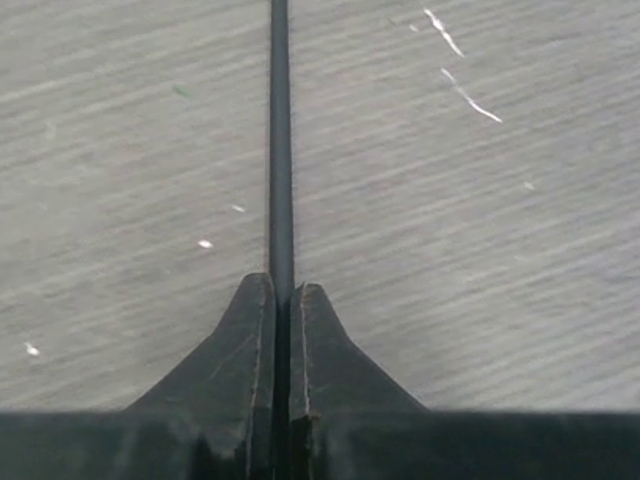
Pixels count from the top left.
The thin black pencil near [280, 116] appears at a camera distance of 17 cm.
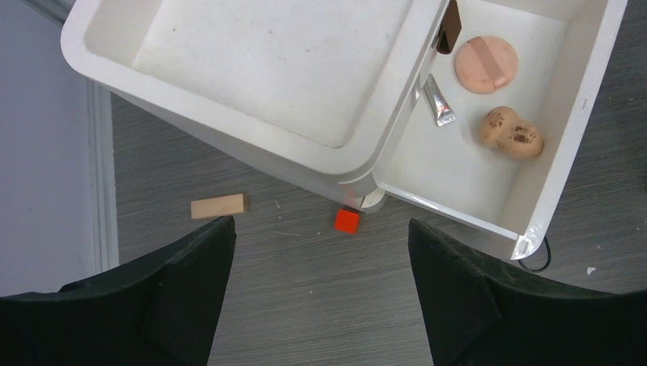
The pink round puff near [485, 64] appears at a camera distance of 33 cm.
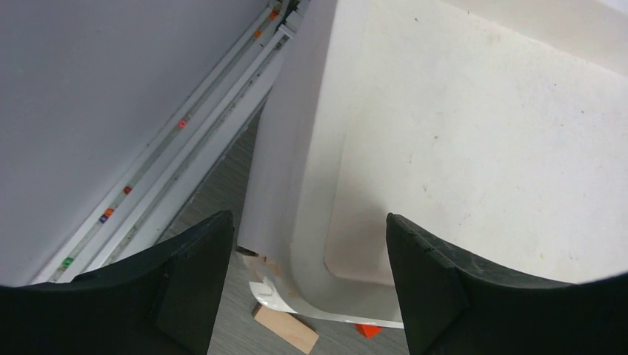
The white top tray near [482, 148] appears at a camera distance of 18 cm.
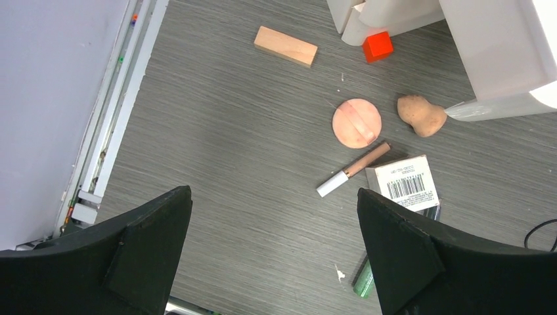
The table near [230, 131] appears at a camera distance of 36 cm.
